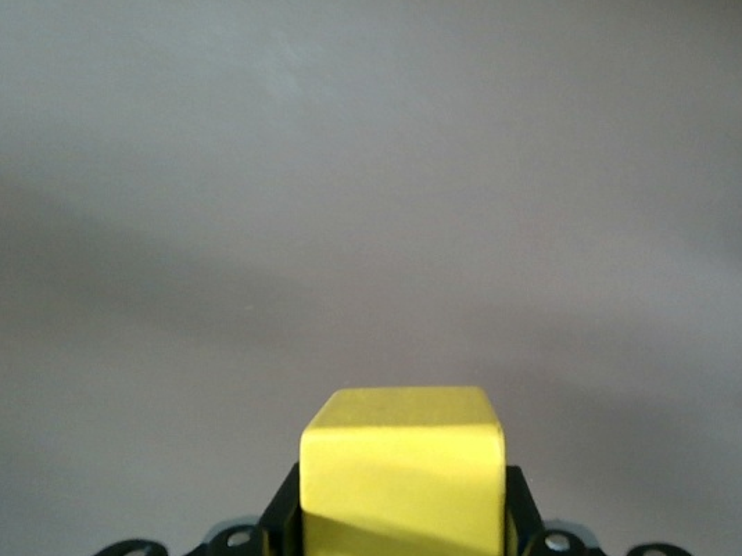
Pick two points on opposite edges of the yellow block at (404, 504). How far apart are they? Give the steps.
True span ≈ 5.0 cm
Endpoints: (303, 508), (504, 501)
Apparent span = √((504 - 303)² + (508 - 501)²) = 201 px
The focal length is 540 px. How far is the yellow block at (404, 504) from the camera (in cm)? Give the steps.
Distance from the camera = focal length · true span / apparent span = 540 · 5.0 / 201 = 13.4 cm
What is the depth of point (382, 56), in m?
0.364
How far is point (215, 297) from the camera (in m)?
0.402
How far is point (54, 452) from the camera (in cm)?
43.5
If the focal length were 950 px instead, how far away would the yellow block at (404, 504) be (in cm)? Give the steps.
Distance from the camera = focal length · true span / apparent span = 950 · 5.0 / 201 = 23.6 cm
